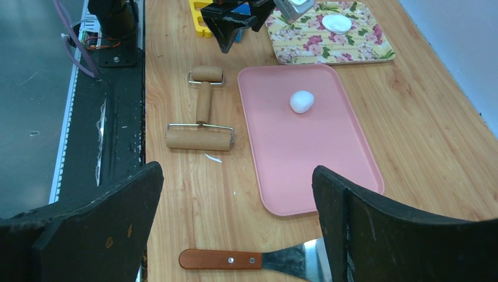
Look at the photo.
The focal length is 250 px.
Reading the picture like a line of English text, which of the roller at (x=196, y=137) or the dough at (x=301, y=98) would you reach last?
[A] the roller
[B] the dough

[B] the dough

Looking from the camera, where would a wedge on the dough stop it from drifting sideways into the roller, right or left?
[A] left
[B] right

[A] left

